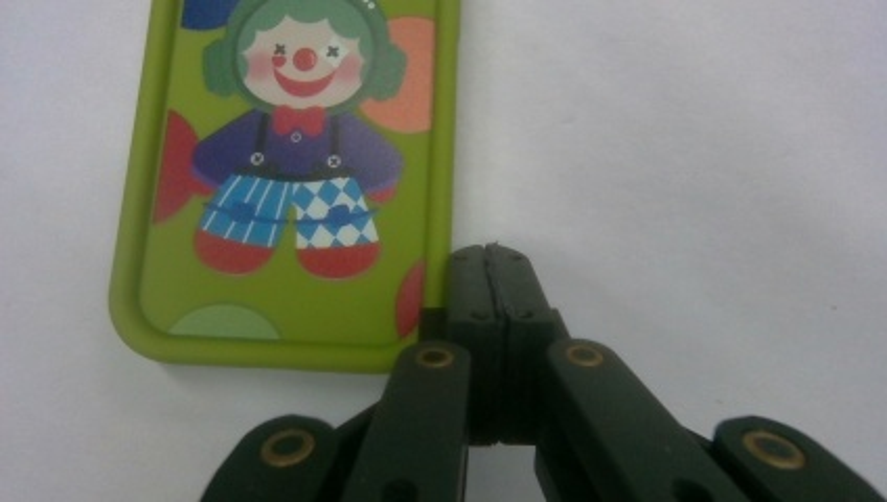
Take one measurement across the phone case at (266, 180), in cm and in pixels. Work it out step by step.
True span ≈ 8.0 cm
Endpoints: (128, 175), (450, 188)
Apparent span = √((450 − 128)² + (188 − 175)²) = 322 px
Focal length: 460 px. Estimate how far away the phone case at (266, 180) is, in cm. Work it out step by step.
Distance from the camera = focal length × true span ÷ apparent span = 460 × 8.0 ÷ 322 = 11.4 cm
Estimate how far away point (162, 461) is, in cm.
11.1
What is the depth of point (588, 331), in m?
0.115
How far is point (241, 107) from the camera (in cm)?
11.6
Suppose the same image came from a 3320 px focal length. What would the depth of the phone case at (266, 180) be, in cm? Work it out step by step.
Distance from the camera = focal length × true span ÷ apparent span = 3320 × 8.0 ÷ 322 = 82.5 cm
